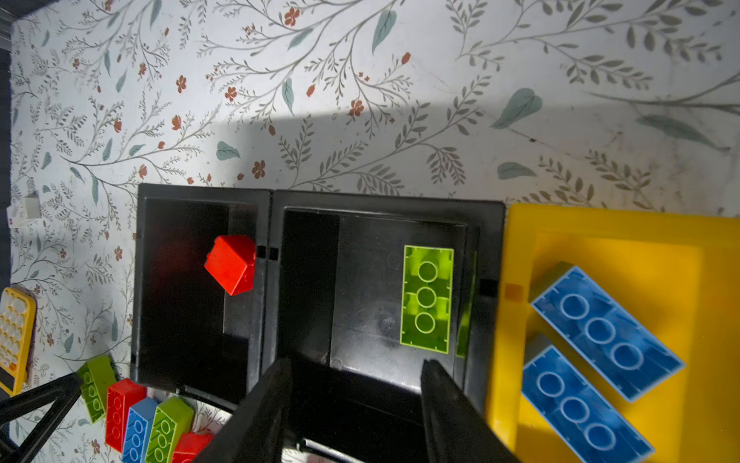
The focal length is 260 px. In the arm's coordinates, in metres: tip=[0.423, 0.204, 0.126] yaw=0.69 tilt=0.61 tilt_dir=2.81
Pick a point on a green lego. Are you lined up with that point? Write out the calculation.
Green lego: at (428, 262)
Going straight down, the gripper lands at: (405, 312)
Error right in the image ≈ 0.016 m
Error up in the image ≈ 0.032 m
Image right, in the arm's axes = (cos(yaw), sin(yaw)) = (cos(0.69), sin(0.69)) = (0.771, 0.637)
Image up, in the arm's axes = (-sin(yaw), cos(yaw)) = (-0.637, 0.771)
Move = error right · image right + error up · image up = 0.016 · (0.771, 0.637) + 0.032 · (-0.637, 0.771) = (-0.008, 0.035) m
New position = tip + move = (0.423, 0.204) + (-0.008, 0.035) = (0.415, 0.239) m
Length of the move = √((-0.008)² + 0.035²) = 0.036 m
Lined up (within 0.02 m)? 0.036 ≥ 0.02, so no
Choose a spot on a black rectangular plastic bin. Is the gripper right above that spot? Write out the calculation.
Black rectangular plastic bin: at (320, 311)
Going straight down, the gripper lands at: (405, 312)
Error right in the image ≈ -0.063 m
Error up in the image ≈ -0.005 m
Image right, in the arm's axes = (cos(yaw), sin(yaw)) = (cos(0.69), sin(0.69)) = (0.771, 0.637)
Image up, in the arm's axes = (-sin(yaw), cos(yaw)) = (-0.637, 0.771)
Move = error right · image right + error up · image up = -0.063 · (0.771, 0.637) + (-0.005) · (-0.637, 0.771) = (-0.045, -0.044) m
New position = tip + move = (0.423, 0.204) + (-0.045, -0.044) = (0.378, 0.160) m
Length of the move = √((-0.045)² + (-0.044)²) = 0.063 m
Lined up (within 0.02 m)? 0.063 ≥ 0.02, so no
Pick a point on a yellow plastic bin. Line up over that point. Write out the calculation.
Yellow plastic bin: at (664, 261)
Going straight down, the gripper lands at: (405, 312)
Error right in the image ≈ 0.146 m
Error up in the image ≈ 0.036 m
Image right, in the arm's axes = (cos(yaw), sin(yaw)) = (cos(0.69), sin(0.69)) = (0.771, 0.637)
Image up, in the arm's axes = (-sin(yaw), cos(yaw)) = (-0.637, 0.771)
Move = error right · image right + error up · image up = 0.146 · (0.771, 0.637) + 0.036 · (-0.637, 0.771) = (0.090, 0.121) m
New position = tip + move = (0.423, 0.204) + (0.090, 0.121) = (0.513, 0.325) m
Length of the move = √(0.090² + 0.121²) = 0.151 m
Lined up already (within 0.02 m)? 0.151 ≥ 0.02, so no
